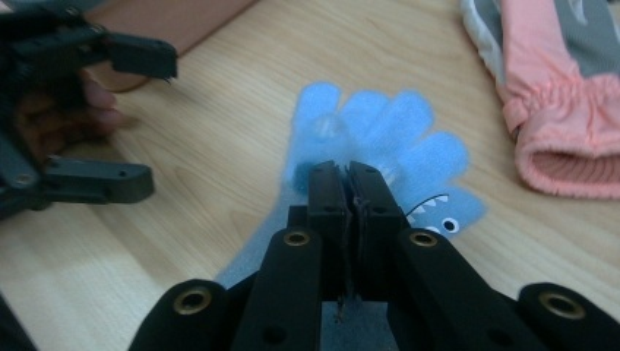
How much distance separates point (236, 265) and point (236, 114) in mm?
122

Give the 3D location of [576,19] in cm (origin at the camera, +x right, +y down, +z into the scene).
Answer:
(20.8, -12.1, 24.6)

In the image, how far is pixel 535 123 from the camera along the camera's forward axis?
0.186m

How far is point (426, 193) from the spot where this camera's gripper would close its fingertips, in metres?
0.117

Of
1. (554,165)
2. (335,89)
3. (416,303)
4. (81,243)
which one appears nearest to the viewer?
(416,303)

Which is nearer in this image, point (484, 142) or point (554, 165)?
point (554, 165)

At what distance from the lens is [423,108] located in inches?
9.62

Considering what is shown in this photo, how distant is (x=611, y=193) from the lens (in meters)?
0.191

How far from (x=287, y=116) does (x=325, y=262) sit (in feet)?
0.618

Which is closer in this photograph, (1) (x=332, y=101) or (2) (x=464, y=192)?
(2) (x=464, y=192)

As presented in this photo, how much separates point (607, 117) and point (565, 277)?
93 millimetres

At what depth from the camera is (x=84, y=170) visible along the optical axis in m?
0.140

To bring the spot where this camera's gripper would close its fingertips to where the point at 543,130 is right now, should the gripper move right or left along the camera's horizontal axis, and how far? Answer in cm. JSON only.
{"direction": "right", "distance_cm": 12.3}

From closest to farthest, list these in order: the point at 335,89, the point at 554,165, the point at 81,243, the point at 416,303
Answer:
the point at 416,303
the point at 554,165
the point at 81,243
the point at 335,89

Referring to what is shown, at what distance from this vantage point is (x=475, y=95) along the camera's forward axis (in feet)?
0.821

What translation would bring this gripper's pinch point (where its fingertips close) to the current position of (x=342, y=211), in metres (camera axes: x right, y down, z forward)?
(-0.001, 0.002, -0.034)

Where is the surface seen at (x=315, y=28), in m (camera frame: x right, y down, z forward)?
(0.005, -0.141, 0.306)

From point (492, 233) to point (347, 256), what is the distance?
0.154 meters

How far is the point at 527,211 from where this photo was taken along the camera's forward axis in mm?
200

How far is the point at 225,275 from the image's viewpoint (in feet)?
0.632

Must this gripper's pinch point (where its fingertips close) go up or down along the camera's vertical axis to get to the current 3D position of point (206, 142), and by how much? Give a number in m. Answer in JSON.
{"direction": "up", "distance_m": 0.032}

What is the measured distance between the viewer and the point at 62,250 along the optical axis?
8.16 inches

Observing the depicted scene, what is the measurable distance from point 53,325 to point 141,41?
0.179 meters

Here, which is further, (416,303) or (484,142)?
(484,142)

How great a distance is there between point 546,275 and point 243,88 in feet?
0.818

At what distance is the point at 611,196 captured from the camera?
0.192 metres

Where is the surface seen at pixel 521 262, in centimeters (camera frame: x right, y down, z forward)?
(12.4, 5.1, 18.5)
